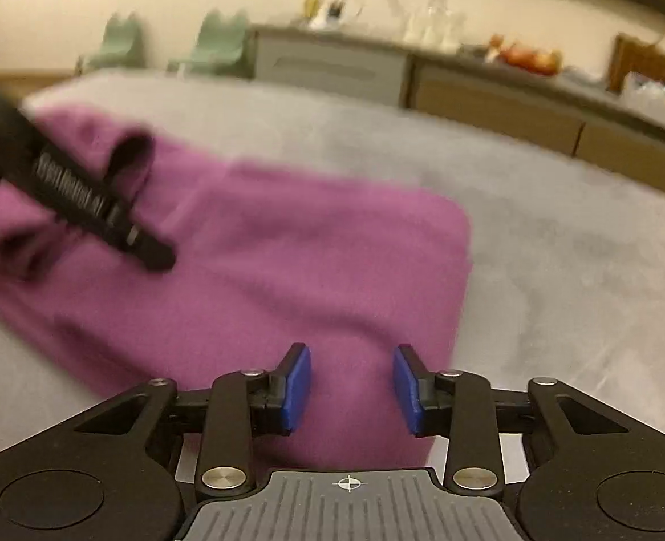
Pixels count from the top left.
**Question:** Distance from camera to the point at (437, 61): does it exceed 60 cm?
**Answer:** Yep.

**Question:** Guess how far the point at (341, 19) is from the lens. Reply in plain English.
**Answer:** It's 151.4 cm away.

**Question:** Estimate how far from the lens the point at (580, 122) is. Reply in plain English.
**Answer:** Close to 110.8 cm.

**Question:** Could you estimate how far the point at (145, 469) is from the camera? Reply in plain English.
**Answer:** Depth: 5.9 cm.

